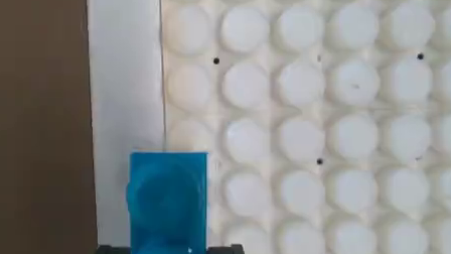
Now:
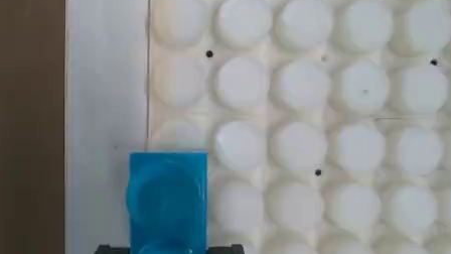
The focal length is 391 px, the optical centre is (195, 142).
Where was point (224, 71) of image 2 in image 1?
[230, 74]
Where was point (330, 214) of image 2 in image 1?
[332, 198]
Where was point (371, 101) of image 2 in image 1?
[363, 94]
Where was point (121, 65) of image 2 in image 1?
[138, 74]
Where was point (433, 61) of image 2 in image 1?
[420, 55]
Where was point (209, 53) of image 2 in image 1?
[216, 60]
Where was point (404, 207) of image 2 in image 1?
[399, 188]
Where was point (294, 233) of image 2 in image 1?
[300, 216]
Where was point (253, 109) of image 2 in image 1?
[257, 107]
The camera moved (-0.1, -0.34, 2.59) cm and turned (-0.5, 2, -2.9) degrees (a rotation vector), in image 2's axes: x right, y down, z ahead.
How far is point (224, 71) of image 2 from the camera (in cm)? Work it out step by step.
Same point in image 1: (230, 74)
Lens distortion: small
Corrected for the turn = (230, 74) rotated by (0.5, -2, 2.9) degrees = (220, 72)
Shift in x = 220 − 224 = -4 px, too small to triangulate
Depth ≈ 19.1 cm
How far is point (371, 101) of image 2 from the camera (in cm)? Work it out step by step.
Same point in image 1: (363, 94)
Lens distortion: small
Corrected for the turn = (363, 94) rotated by (0.5, -2, 2.9) degrees = (349, 99)
Shift in x = 349 − 371 = -22 px
Pixels from centre = 349 − 195 = 154 px
Depth = (focal length × move right − pixels from centre × move ahead) ÷ shift = (391 × (-0.1) − 154 × 2.59) ÷ (-22) = (-39.1 − 398.86) ÷ (-22) = -437.96 ÷ (-22) = 19.9 cm
